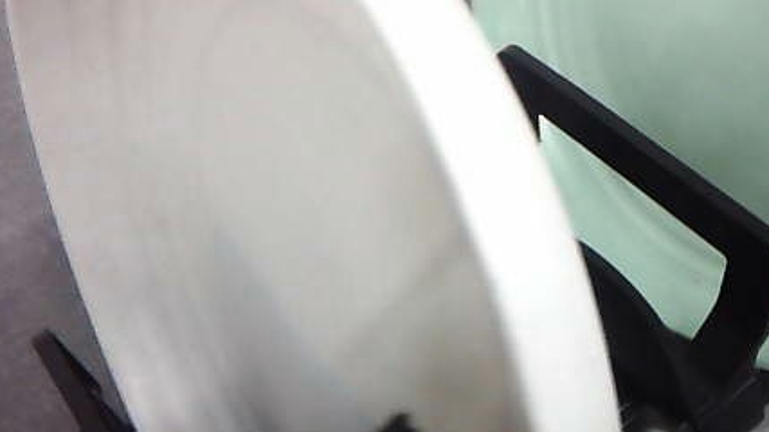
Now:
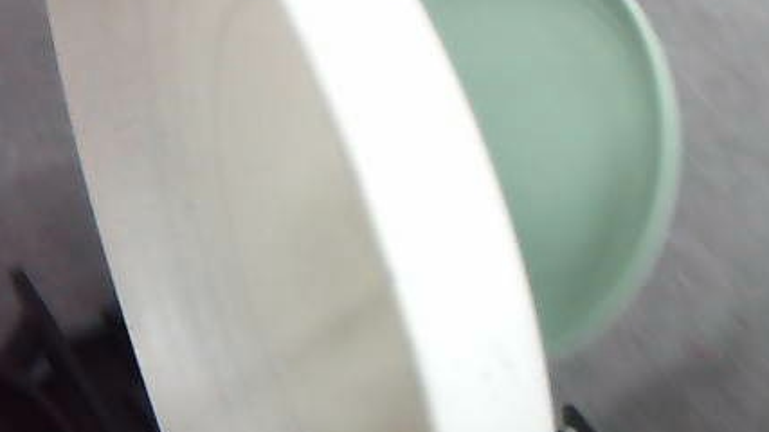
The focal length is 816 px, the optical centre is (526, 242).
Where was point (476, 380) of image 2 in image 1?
moved
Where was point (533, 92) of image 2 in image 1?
out of view
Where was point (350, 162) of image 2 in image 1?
moved
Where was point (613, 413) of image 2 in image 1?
out of view
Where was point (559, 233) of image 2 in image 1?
out of view
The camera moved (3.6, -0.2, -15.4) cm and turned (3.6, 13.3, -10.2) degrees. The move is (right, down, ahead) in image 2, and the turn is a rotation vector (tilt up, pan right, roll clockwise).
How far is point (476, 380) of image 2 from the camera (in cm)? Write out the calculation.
Same point in image 1: it moved, so can't triangulate
Estimated depth ≈ 7.6 cm
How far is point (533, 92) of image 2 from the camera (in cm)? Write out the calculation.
Same point in image 1: out of view, so can't triangulate
Estimated depth ≈ 37.9 cm
